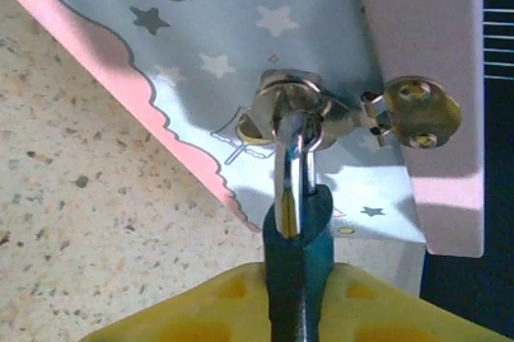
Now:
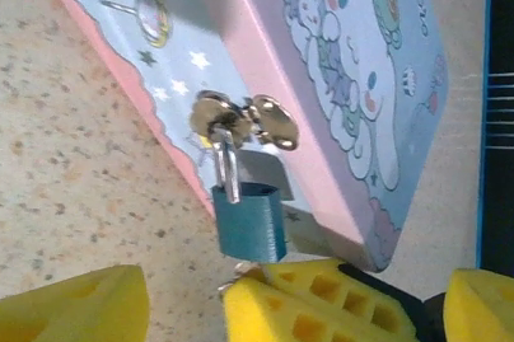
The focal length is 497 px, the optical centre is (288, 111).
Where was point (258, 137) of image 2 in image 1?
moved
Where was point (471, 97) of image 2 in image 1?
hidden
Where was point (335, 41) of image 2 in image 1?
moved
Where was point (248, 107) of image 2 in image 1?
moved
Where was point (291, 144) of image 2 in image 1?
moved
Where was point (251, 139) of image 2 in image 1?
moved
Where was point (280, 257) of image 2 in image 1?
moved
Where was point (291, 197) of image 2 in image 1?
moved
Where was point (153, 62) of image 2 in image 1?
moved
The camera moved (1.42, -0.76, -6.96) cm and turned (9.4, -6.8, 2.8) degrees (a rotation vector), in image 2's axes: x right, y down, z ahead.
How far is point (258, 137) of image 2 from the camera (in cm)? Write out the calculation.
In image 1: it moved, so can't triangulate
Depth by eye ≈ 15.9 cm
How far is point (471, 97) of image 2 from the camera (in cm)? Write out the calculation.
In image 1: hidden, so can't triangulate
Depth by eye ≈ 62.6 cm
